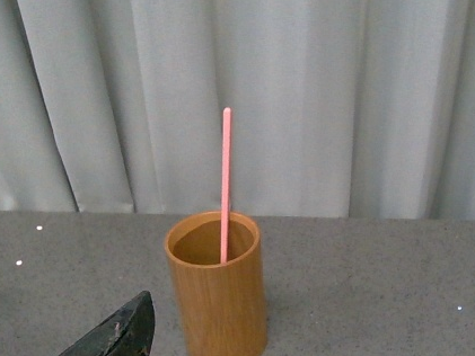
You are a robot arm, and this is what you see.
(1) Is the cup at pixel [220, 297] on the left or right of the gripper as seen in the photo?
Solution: That's left.
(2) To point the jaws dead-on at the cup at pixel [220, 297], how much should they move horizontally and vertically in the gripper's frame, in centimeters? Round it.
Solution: Move 7 cm to the left and 18 cm down.
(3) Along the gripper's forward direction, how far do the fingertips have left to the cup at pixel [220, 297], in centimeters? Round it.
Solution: The cup at pixel [220, 297] is 20 cm ahead.
